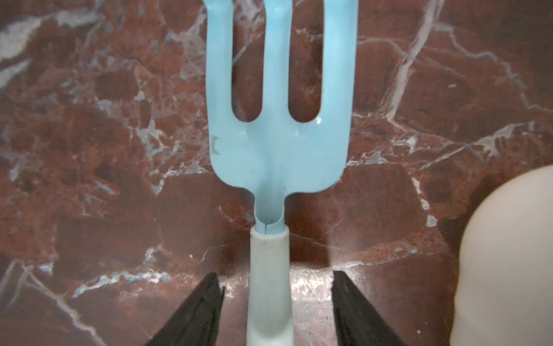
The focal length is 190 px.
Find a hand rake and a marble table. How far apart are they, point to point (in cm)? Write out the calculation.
Hand rake: at (277, 150), depth: about 8.4 cm
Marble table: at (104, 150), depth: about 9.3 cm
Gap across the image: about 8.4 cm
Depth gap = 9.3 - 8.4 = 0.9 cm
Distance = sqrt(gap across the image^2 + depth gap^2) = sqrt(8.4^2 + 0.9^2) = 8.4 cm
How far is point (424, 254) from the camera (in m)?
0.102
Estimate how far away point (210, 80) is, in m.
0.085
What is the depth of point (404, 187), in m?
0.097
